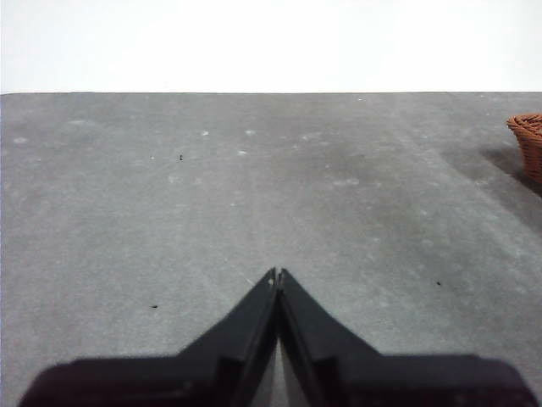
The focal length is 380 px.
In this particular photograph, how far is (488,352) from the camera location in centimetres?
25.4

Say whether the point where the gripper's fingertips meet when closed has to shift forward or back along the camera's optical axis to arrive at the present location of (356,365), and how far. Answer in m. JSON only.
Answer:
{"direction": "back", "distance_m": 0.077}

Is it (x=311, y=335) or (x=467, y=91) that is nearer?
(x=311, y=335)

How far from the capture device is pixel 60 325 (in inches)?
10.08

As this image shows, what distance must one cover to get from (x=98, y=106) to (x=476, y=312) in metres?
0.59

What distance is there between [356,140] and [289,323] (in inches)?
18.77

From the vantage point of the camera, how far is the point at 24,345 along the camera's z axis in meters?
0.24

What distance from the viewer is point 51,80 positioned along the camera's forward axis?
25.69 inches

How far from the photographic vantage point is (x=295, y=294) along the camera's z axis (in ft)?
0.36

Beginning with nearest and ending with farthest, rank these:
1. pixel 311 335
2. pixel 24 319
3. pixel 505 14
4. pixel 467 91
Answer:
pixel 311 335 < pixel 24 319 < pixel 505 14 < pixel 467 91

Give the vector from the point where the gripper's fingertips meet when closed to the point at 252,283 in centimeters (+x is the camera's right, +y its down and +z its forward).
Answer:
(-1.9, 3.5, 16.4)

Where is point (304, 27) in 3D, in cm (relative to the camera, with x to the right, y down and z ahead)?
(4.7, -30.5, 66.7)

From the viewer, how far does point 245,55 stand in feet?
2.22

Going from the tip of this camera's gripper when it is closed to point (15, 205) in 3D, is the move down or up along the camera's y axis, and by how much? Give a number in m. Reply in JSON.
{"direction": "up", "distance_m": 0.025}

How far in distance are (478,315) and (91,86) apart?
668 mm

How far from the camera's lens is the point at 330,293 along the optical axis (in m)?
0.29

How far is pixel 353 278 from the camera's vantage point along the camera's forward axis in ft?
1.01

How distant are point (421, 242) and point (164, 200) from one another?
9.89 inches

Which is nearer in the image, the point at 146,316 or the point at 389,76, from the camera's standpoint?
the point at 146,316

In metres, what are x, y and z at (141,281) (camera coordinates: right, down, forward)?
(-0.103, 0.059, 0.293)

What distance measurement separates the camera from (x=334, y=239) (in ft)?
1.14

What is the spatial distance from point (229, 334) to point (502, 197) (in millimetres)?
431

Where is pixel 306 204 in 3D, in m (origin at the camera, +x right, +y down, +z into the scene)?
(0.031, 0.001, 0.397)

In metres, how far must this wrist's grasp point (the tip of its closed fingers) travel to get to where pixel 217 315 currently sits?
0.15

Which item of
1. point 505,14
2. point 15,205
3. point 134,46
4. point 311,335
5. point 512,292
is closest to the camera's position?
point 311,335

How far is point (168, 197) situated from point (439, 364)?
1.202ft

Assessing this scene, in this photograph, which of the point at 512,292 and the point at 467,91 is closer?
the point at 512,292
